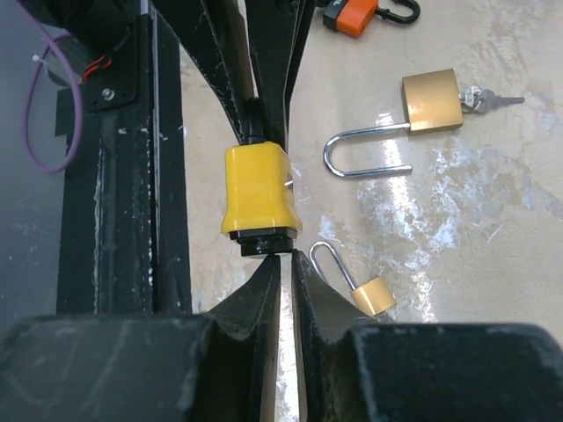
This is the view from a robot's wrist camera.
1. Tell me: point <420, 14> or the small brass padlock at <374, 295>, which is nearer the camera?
the small brass padlock at <374, 295>
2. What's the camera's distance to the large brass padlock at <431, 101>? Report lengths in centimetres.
30.8 centimeters
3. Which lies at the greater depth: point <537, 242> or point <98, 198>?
point <98, 198>
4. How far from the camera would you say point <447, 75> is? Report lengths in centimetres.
31.0 centimeters
